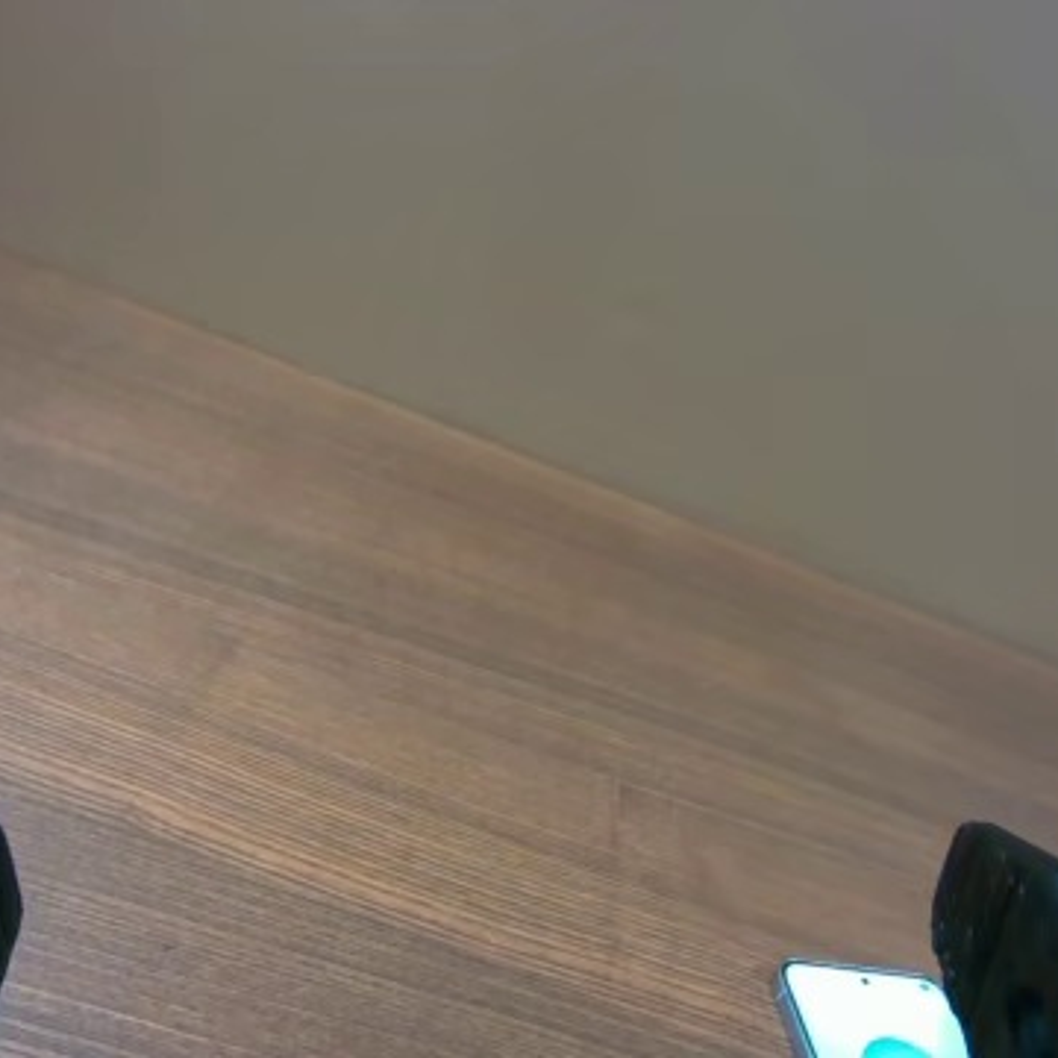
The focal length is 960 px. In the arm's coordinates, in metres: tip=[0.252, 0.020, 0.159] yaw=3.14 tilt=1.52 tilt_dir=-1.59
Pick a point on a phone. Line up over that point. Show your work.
Phone: pixel (865, 1012)
Where the gripper would land: below the picture
Gap right in the picture ≈ 0.198 m
Gap up in the picture ≈ 0.135 m
Picture right, in the arm's axes = (cos(yaw), sin(yaw)) = (cos(3.14), sin(3.14)) = (-1.000, 0.002)
Picture up, in the arm's axes = (-sin(yaw), cos(yaw)) = (-0.002, -1.000)
Move = gap right · picture right + gap up · picture up = 0.198 · (-1.000, 0.002) + 0.135 · (-0.002, -1.000) = (-0.198, -0.135) m
Goal = tip + move = (0.252, 0.020) + (-0.198, -0.135) = (0.054, -0.115) m
Distance to move = √((-0.198)² + (-0.135)²) = 0.240 m
Lined up already (within 0.02 m)? 0.240 ≥ 0.02, so no
